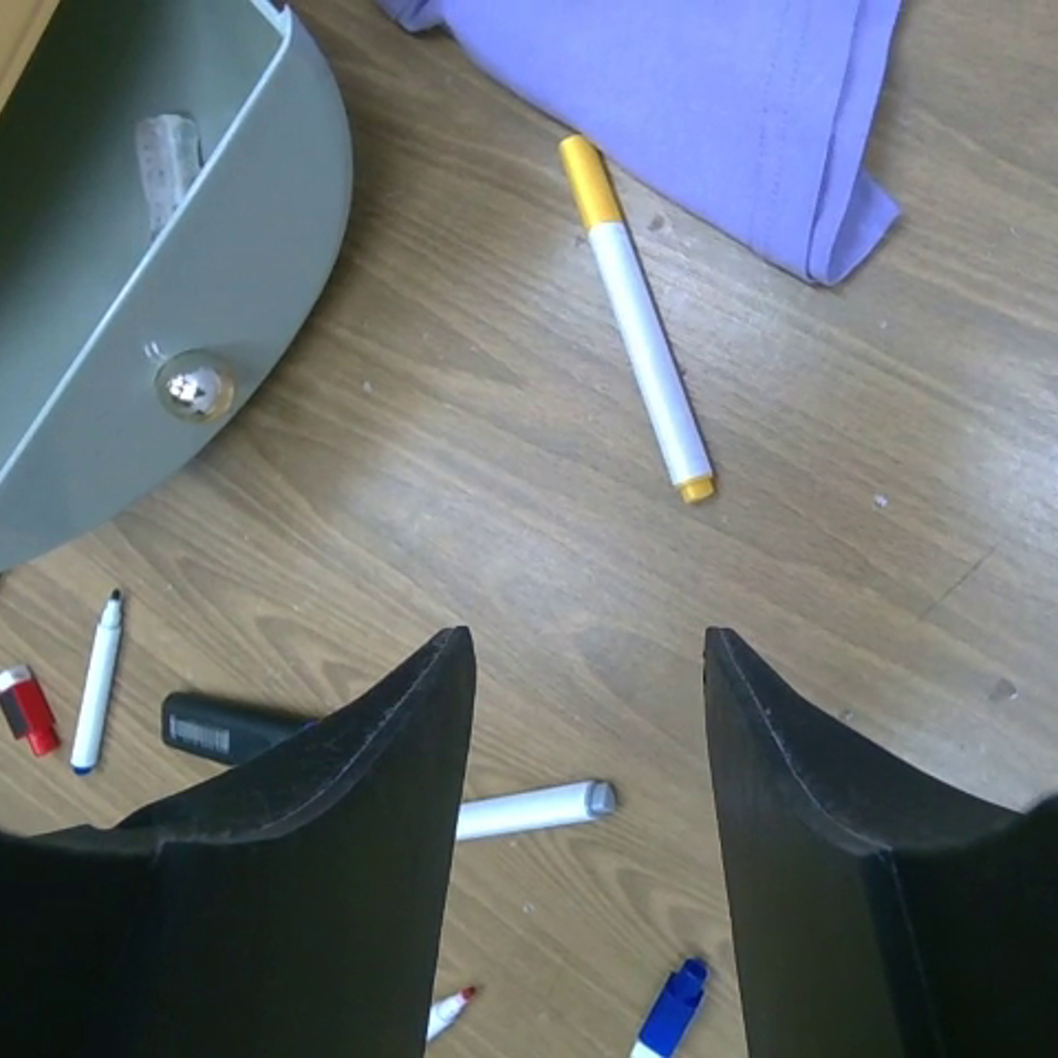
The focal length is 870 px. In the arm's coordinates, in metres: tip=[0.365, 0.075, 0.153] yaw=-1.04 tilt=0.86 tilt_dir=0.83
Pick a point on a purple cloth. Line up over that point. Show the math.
Purple cloth: pixel (682, 100)
Where the gripper would land: (742, 567)
Gap right in the picture: about -0.013 m
Gap up in the picture: about 0.141 m
Picture right, in the arm's axes = (cos(yaw), sin(yaw)) = (cos(-1.04), sin(-1.04)) = (0.506, -0.862)
Picture up, in the arm's axes = (-sin(yaw), cos(yaw)) = (0.862, 0.506)
Move = gap right * picture right + gap up * picture up = -0.013 * (0.506, -0.862) + 0.141 * (0.862, 0.506) = (0.115, 0.083) m
New position = tip + move = (0.365, 0.075) + (0.115, 0.083) = (0.480, 0.158) m
Distance to move = sqrt(0.115^2 + 0.083^2) = 0.142 m
Lined up before moving (within 0.02 m)? 0.142 >= 0.02, so no
